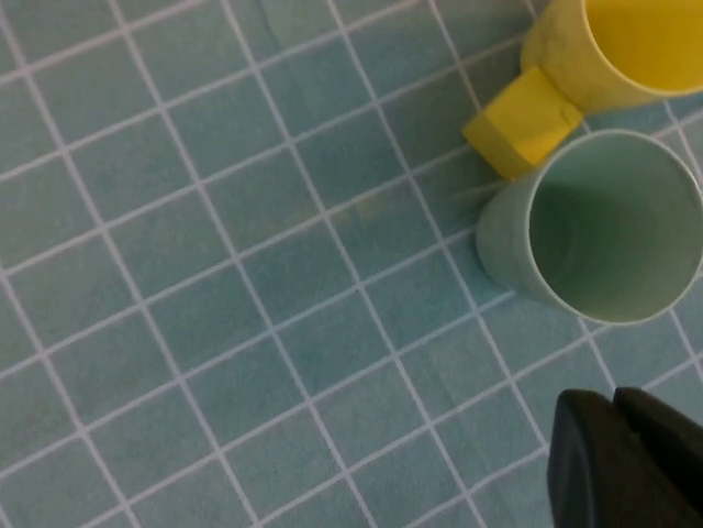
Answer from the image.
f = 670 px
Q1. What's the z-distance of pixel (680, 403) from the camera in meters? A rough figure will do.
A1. 0.36 m.

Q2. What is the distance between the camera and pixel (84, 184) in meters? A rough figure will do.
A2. 0.32 m.

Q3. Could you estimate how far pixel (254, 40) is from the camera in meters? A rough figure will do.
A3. 0.34 m.

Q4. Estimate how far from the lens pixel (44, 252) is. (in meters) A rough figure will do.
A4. 0.32 m.

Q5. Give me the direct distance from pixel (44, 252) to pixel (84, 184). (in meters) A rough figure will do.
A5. 0.04 m.

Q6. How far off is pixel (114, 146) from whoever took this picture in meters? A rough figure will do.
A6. 0.33 m.

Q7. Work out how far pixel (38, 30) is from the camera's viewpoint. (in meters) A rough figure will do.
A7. 0.33 m.

